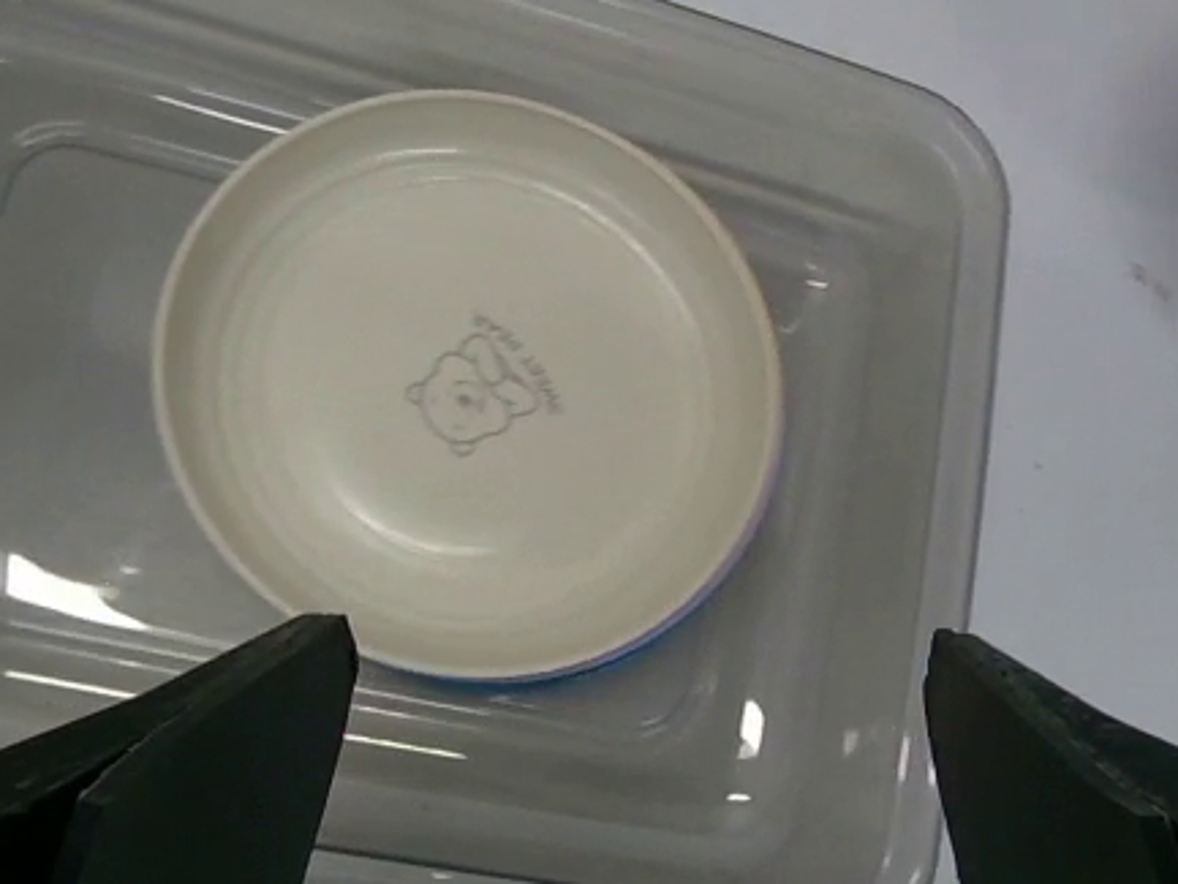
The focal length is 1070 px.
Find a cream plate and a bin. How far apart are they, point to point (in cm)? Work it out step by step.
Cream plate: at (469, 382), depth ≈ 36.8 cm
Bin: at (948, 382), depth ≈ 37.1 cm
Difference in the image plane ≈ 16.6 cm
Depth difference = 37.1 − 36.8 = 0.3 cm
Total distance = √(difference in the image plane² + depth difference²) = √(16.6² + 0.3²) = 16.6 cm
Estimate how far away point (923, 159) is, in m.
0.388
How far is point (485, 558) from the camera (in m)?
0.352
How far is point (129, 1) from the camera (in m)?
0.410
